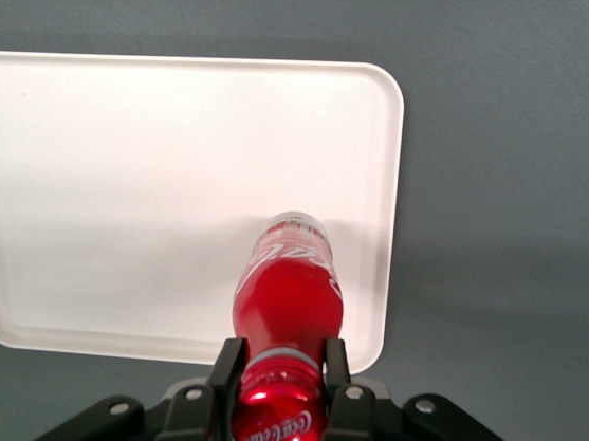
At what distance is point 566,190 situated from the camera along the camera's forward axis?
1.082 ft

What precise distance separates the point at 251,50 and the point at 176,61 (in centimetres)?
6.2

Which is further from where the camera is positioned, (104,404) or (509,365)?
(509,365)

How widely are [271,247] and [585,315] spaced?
31.1 centimetres

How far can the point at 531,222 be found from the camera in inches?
13.28

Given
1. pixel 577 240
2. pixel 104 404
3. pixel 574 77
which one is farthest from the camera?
pixel 577 240

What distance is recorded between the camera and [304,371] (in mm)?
125

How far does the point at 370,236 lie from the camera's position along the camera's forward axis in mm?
348

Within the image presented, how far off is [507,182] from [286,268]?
0.787ft

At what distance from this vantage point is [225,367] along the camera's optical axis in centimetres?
12.9

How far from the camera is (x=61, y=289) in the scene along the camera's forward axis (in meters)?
0.382

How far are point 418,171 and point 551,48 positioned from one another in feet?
0.451

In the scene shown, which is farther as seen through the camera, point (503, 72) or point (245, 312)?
point (503, 72)

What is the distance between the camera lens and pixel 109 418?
0.099 meters

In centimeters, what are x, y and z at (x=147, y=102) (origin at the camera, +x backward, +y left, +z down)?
(-34.0, 12.2, -9.8)

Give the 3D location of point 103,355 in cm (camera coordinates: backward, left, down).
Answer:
(-39.4, 18.4, 13.0)

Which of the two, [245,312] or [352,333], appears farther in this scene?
[352,333]

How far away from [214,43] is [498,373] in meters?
0.382

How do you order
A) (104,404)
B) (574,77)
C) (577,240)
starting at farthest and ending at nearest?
(577,240) > (574,77) > (104,404)

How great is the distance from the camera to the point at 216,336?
0.380 meters

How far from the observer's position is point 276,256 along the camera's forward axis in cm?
19.4

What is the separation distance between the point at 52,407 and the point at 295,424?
40.3cm

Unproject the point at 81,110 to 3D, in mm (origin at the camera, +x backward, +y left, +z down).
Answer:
(-346, 179, -93)
